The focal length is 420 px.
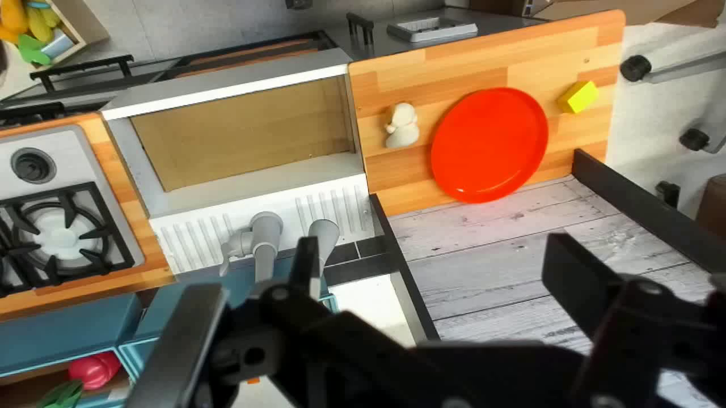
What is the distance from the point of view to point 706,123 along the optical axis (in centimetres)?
130.2

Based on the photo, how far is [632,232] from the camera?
0.561m

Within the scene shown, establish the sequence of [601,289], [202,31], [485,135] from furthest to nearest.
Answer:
[202,31] > [485,135] > [601,289]

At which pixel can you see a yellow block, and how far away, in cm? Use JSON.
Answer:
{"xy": [578, 97], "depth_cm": 60.8}

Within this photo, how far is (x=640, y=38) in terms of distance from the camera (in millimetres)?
1129

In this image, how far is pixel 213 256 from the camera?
0.668 metres

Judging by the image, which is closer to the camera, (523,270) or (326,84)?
(523,270)

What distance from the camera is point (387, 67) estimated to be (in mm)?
563

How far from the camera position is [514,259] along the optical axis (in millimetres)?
551

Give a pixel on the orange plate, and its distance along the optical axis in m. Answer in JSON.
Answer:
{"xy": [490, 144], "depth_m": 0.644}

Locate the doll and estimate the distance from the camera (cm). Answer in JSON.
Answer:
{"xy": [402, 126], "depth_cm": 59.6}

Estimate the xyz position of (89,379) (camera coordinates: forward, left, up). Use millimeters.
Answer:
(550, 363, -231)

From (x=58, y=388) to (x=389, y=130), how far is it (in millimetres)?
567

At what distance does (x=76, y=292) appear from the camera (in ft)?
2.084

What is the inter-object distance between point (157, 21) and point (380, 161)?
0.754 metres

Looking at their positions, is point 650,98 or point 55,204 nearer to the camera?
point 55,204

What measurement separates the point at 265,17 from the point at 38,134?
664 millimetres

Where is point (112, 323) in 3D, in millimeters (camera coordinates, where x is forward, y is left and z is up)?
(564, 340, -160)

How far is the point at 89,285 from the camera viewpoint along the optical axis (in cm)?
63.6

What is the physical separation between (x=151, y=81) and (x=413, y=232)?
1.895ft
